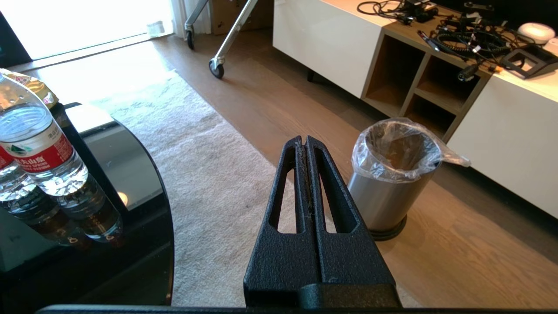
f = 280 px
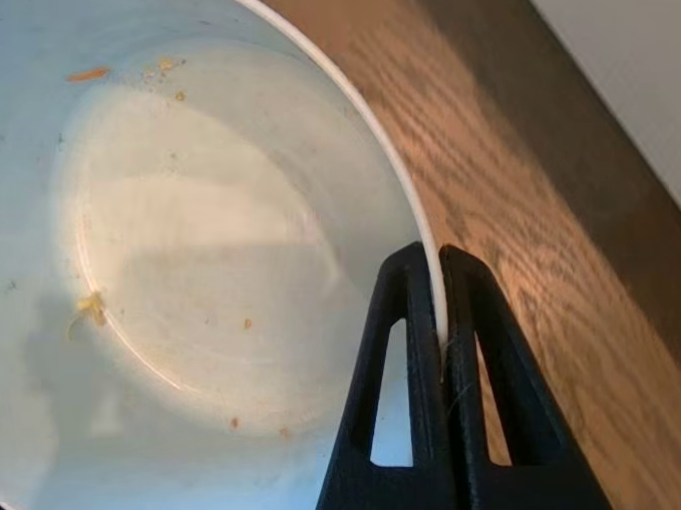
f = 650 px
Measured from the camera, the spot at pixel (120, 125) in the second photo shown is 0.17 meters away.
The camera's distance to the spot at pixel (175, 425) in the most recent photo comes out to 0.18 meters.
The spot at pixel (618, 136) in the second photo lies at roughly 0.68 meters from the camera.
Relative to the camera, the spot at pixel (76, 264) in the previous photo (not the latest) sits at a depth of 0.37 meters.
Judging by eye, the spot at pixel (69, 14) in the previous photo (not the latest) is 1.54 meters from the camera.
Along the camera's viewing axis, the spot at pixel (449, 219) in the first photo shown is 0.96 meters out.
